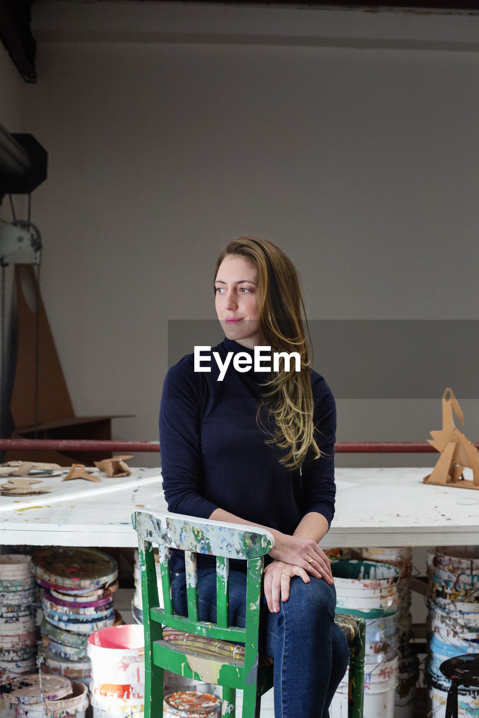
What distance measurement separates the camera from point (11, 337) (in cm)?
492

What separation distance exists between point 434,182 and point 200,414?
15.3 ft

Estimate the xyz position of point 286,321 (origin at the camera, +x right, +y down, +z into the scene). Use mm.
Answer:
(110, -88, 1548)

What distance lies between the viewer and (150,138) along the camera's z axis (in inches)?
211

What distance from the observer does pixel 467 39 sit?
5.27m

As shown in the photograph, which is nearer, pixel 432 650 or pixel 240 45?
pixel 432 650

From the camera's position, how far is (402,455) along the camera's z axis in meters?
5.70

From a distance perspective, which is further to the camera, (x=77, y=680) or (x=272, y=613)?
(x=77, y=680)

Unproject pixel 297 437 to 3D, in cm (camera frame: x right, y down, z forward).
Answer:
(13, 18, 150)

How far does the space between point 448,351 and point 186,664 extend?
478cm

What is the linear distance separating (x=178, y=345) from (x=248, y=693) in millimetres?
2502

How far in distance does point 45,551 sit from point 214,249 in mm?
3554

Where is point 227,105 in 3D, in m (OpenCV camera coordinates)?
(-0.10, -2.09, 5.40)

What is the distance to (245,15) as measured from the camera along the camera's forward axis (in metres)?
5.10

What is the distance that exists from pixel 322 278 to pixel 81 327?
2018 mm

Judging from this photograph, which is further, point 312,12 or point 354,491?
point 312,12

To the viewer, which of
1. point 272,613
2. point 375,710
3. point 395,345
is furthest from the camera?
point 395,345

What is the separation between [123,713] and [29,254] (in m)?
3.16

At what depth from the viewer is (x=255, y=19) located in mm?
5117

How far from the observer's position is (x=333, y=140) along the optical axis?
17.9 feet

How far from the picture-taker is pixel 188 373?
1513 millimetres

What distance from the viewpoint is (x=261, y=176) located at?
17.8ft

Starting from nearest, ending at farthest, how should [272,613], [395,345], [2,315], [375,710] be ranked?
[272,613] < [375,710] < [2,315] < [395,345]
